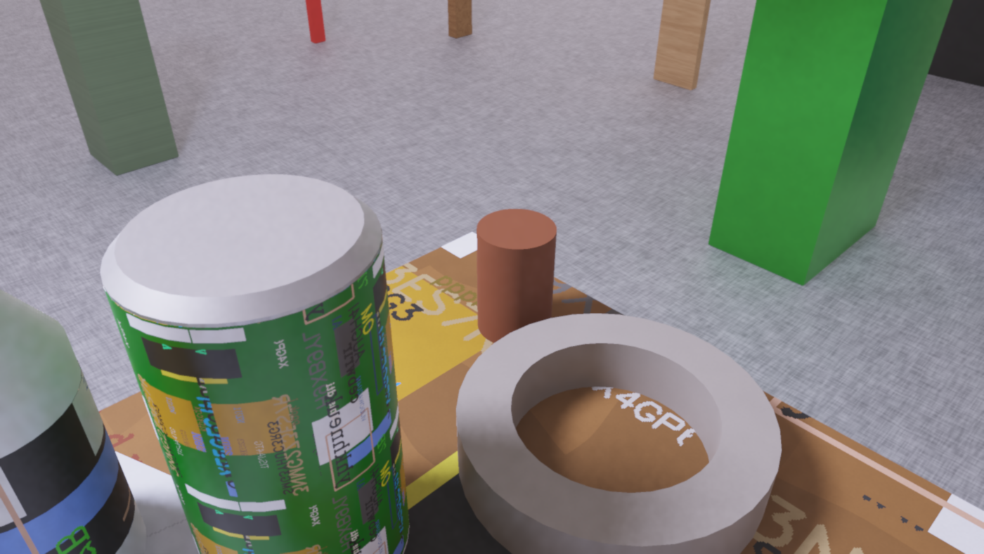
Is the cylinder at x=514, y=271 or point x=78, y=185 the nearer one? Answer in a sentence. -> The cylinder at x=514, y=271 is closer to the camera.
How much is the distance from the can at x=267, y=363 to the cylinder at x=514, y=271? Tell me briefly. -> Close to 162 mm.
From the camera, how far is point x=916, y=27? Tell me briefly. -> Looks like 1469 mm.
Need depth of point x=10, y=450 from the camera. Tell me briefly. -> 185 mm, roughly.
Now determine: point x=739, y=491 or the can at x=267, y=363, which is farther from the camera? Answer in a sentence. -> It would be point x=739, y=491.
